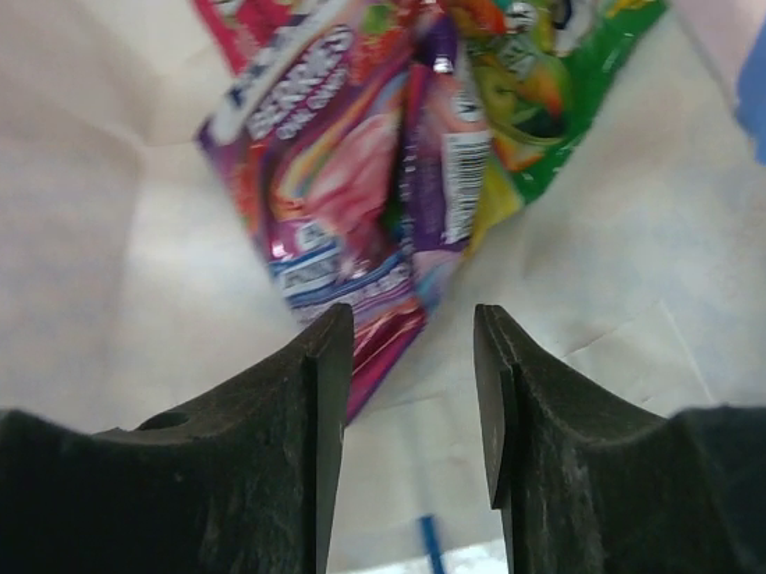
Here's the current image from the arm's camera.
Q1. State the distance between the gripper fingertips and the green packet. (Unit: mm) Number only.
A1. 105

